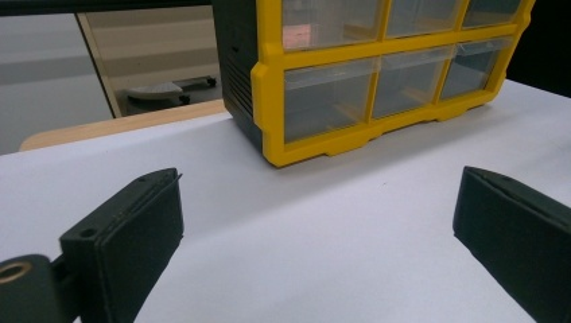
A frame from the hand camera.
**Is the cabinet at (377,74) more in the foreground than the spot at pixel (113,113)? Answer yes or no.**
yes

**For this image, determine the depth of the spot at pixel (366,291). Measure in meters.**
Around 0.204 meters.

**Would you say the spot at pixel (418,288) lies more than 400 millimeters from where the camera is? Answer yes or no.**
no

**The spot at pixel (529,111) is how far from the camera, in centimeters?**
It's roughly 44.5 centimeters from the lens.

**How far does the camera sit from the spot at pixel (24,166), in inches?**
It's roughly 12.7 inches from the lens.

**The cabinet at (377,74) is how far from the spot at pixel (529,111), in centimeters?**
Somewhere around 30.2 centimeters.

